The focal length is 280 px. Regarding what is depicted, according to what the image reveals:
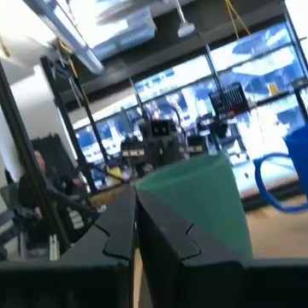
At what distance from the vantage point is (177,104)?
4860 millimetres

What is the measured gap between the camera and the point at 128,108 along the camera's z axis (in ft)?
16.094

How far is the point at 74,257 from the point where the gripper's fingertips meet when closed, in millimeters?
54

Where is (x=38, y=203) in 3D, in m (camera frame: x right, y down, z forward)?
(-0.326, 0.140, 0.753)

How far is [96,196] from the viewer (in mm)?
1911

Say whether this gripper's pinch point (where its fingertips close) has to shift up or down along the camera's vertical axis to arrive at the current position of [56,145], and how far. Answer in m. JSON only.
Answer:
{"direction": "up", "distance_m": 0.153}

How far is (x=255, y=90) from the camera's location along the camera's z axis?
472.8 centimetres

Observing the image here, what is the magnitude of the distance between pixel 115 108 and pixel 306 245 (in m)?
4.806

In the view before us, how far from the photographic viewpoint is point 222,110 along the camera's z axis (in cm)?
471.1

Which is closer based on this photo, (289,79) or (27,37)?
(27,37)

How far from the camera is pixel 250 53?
4.729m

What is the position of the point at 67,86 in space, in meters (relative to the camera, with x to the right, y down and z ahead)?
(-0.963, -0.762, 3.019)

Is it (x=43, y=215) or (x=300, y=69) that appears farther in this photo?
(x=300, y=69)

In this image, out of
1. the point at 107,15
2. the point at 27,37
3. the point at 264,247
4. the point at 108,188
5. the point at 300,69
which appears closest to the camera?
the point at 264,247

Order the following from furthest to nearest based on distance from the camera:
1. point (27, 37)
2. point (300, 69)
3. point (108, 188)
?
point (300, 69)
point (27, 37)
point (108, 188)

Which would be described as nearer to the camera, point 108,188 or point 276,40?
point 108,188

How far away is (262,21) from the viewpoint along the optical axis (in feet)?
15.175

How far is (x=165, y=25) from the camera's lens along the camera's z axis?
4.724m

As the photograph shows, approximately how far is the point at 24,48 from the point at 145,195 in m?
4.437

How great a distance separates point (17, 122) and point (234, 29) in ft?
15.293

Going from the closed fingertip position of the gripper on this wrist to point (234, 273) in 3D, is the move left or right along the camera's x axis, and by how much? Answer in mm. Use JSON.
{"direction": "right", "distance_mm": 17}

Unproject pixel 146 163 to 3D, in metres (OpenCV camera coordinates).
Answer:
(-0.020, 0.021, 0.610)

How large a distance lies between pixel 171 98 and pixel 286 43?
1925 millimetres

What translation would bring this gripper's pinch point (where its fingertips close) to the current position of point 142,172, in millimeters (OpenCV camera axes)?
(-22, 21, 503)

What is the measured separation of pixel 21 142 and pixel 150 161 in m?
0.382

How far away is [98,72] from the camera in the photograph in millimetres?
4772

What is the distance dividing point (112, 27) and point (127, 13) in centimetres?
33.3
